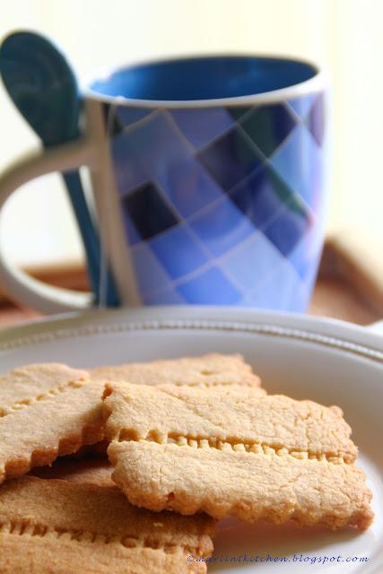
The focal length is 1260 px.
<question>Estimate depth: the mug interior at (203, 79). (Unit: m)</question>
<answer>0.461 m</answer>
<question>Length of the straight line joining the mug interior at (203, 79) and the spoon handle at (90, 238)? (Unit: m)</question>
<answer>0.074 m</answer>
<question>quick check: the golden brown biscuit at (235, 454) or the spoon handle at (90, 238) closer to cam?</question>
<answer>The golden brown biscuit</answer>
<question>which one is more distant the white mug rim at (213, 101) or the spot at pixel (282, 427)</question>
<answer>The white mug rim at (213, 101)</answer>
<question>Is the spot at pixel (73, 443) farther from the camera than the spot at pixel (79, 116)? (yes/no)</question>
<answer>No</answer>
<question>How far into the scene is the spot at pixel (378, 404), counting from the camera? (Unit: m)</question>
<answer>0.379 m</answer>
